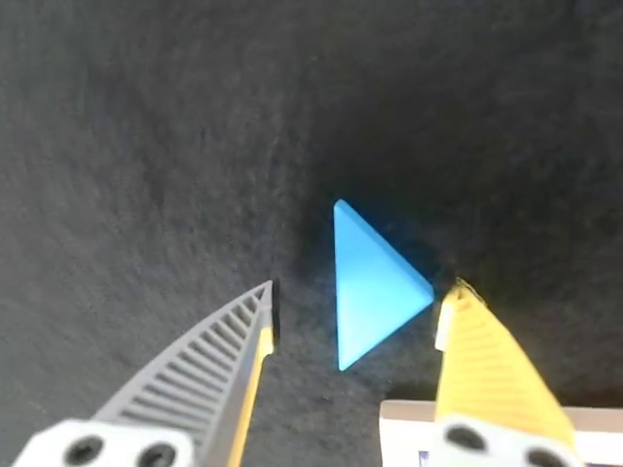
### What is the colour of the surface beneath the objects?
Dark grey to black

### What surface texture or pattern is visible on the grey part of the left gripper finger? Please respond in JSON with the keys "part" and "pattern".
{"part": "left gripper finger", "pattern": "parallel ridges"}

### From the camera, how far is the blue triangle at pixel (374, 282)? A rough figure will do. Spell it out.
twelve centimetres

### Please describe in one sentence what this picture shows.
A blue triangular object lies on a dark surface between two gripper fingers, with part of a pale object visible at the lower right edge.

### What depth does the camera see the point at pixel (408, 413) at? A rough figure will do. Spell it out.
fourteen centimetres

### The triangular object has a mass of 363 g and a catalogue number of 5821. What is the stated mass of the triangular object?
363 g

